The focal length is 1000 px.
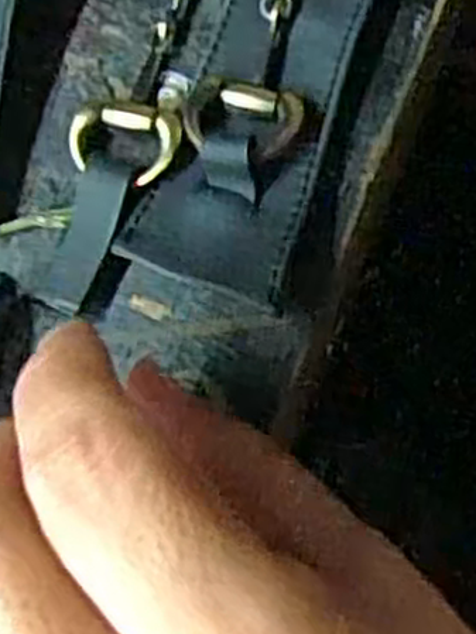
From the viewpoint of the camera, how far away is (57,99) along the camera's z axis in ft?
0.741

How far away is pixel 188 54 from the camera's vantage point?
0.222m

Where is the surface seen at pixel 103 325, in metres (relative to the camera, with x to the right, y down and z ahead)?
(-0.029, 0.001, 0.218)

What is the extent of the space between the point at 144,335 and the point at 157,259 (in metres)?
0.018

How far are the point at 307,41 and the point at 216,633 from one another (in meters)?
0.130

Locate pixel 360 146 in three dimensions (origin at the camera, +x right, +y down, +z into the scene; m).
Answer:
(0.027, -0.038, 0.216)

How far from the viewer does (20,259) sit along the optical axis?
223 millimetres

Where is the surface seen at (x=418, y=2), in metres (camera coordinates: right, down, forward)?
(0.041, -0.071, 0.219)

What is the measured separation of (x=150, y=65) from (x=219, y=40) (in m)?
0.017

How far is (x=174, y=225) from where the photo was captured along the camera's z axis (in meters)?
0.212

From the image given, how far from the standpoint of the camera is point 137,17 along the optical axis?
0.225 metres

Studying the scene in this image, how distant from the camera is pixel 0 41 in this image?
22.1 cm

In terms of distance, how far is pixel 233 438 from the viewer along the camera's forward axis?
0.609 feet

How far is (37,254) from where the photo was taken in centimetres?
22.2

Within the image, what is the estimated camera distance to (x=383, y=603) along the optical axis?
162 mm

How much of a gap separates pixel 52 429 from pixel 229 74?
0.102 m
